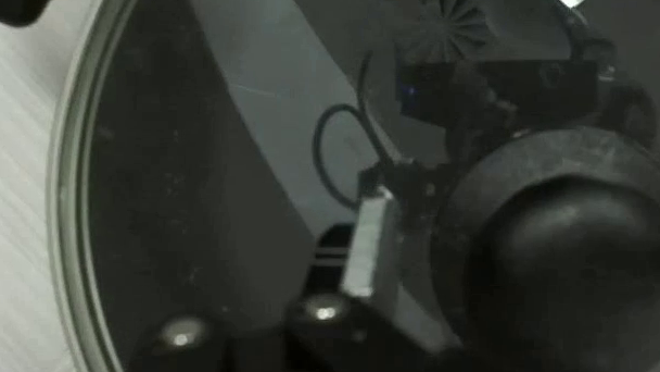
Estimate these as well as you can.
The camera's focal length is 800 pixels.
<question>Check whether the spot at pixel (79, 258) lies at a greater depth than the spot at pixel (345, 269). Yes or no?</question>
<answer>Yes.</answer>
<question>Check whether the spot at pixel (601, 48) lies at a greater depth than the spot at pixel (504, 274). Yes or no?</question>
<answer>Yes.</answer>
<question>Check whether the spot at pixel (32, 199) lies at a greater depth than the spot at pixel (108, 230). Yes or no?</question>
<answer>Yes.</answer>
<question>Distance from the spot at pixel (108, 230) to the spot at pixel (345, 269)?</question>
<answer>Looks like 10.7 centimetres.</answer>
